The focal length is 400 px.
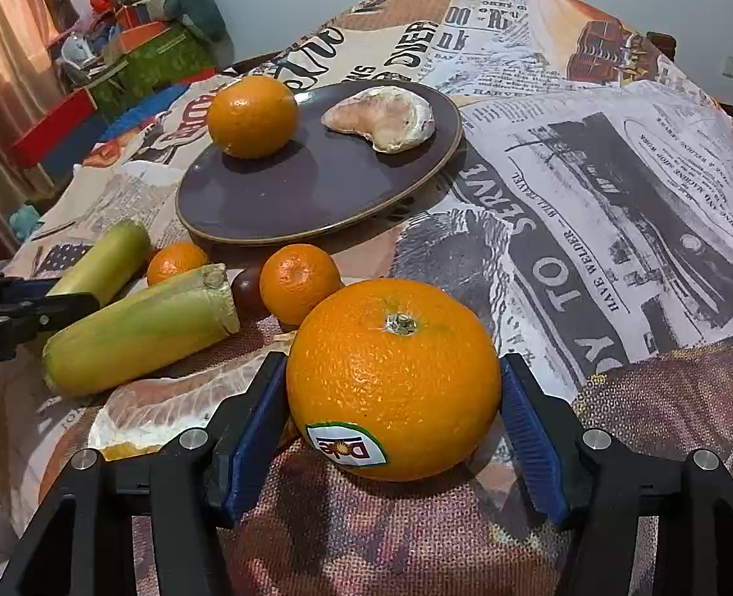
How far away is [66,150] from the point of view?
0.838m

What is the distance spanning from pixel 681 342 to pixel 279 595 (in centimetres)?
18.2

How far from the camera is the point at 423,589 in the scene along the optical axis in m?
0.090

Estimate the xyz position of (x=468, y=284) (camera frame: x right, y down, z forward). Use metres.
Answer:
(0.042, -0.005, 0.162)

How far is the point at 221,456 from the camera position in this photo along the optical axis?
74mm

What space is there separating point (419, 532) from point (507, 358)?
5.8 centimetres

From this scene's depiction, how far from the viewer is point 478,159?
0.706 ft

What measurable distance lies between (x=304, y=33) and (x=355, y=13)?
110.3cm

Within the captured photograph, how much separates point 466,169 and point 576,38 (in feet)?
1.126

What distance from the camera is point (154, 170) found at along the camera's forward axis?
29.9 cm

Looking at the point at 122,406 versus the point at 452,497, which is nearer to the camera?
the point at 452,497

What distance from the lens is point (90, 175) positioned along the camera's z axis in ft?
1.278

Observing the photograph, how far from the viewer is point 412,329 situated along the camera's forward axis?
0.102 metres

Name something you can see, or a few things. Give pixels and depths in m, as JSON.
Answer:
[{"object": "newspaper-print cloth", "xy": [626, 198], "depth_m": 0.182}, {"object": "dark round plate", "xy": [300, 198], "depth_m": 0.232}, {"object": "pomelo segment", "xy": [380, 118], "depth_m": 0.239}, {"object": "large orange", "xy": [394, 378], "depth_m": 0.094}]

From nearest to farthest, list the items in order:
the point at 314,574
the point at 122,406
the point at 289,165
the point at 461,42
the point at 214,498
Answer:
1. the point at 214,498
2. the point at 314,574
3. the point at 122,406
4. the point at 289,165
5. the point at 461,42

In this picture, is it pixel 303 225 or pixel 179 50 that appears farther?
pixel 179 50

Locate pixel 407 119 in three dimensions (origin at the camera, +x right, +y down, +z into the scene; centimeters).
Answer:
(2.4, -10.7, 22.1)

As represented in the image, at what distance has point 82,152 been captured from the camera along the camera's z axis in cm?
88.0
